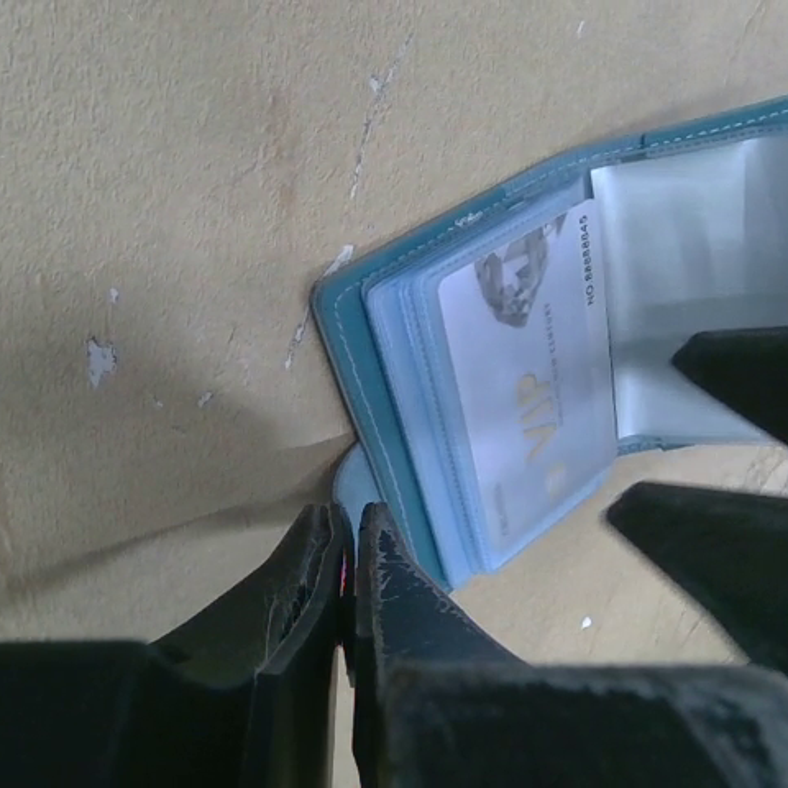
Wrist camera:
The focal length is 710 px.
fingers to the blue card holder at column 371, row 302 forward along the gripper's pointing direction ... 3.6 cm
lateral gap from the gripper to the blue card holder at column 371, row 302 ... Right by 0.4 cm
